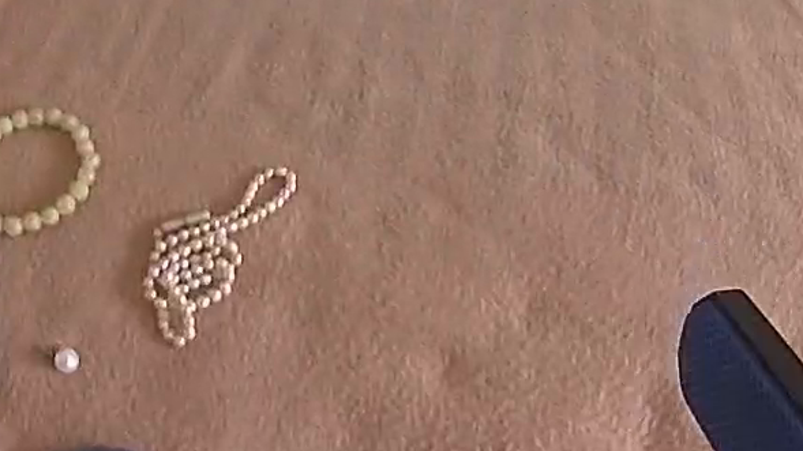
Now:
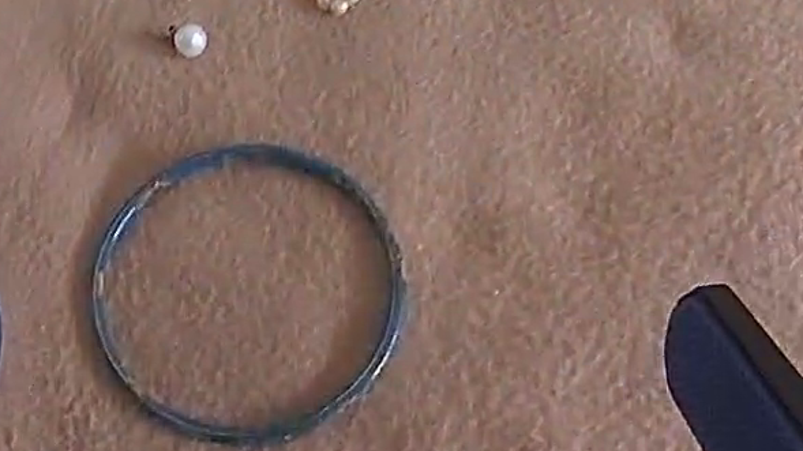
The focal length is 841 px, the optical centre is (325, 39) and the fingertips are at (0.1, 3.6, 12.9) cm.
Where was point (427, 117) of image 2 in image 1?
[239, 435]
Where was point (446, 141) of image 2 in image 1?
out of view
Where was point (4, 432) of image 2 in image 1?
out of view
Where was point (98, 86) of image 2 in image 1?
out of view
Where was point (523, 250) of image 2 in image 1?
out of view
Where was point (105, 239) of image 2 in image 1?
out of view
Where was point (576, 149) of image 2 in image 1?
out of view
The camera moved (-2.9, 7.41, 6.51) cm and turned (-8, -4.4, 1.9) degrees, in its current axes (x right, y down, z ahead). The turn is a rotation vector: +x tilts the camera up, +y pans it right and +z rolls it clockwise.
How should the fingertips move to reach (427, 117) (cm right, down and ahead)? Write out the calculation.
In image 1: (239, 435)
Lens distortion: too large to triangulate
Depth ≈ 20.2 cm
Right of the camera = (x - centre x) × depth / focal length = (427 - 325) × 20.2 / 841 = 2.4 cm
Down from the camera = (y - centre y) × depth / focal length = (117 - 39) × 20.2 / 841 = 1.9 cm
Offset = (right, down, depth) - fingertips = (2.4, 1.9, 20.2) - (0.1, 3.6, 12.9) = (2.3, -1.7, 7.3) cm
Would closing now pinch that exact spot? no
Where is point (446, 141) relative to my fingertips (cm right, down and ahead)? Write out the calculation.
In image 1: out of view, so can't triangulate
Depth ≈ 19.9 cm
Right of the camera = (x - centre x) × depth / focal length = (446 - 325) × 19.9 / 841 = 2.9 cm
Down from the camera = (y - centre y) × depth / focal length = (141 - 39) × 19.9 / 841 = 2.4 cm
Offset = (right, down, depth) - fingertips = (2.9, 2.4, 19.9) - (0.1, 3.6, 12.9) = (2.8, -1.2, 7.0) cm
Would closing now pinch that exact spot? no
